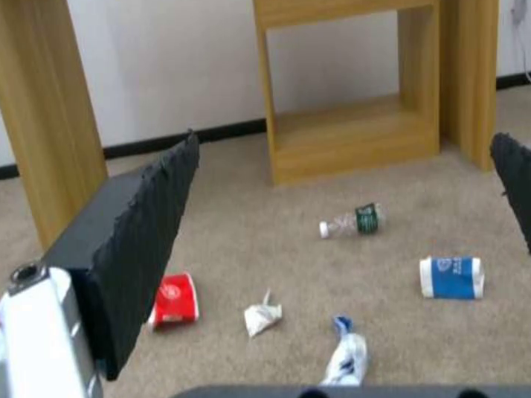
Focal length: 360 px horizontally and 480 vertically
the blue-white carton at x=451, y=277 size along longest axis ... 12.4 centimetres
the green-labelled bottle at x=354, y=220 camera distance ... 91.1 centimetres
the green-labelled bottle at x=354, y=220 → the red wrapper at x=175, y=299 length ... 43.9 centimetres
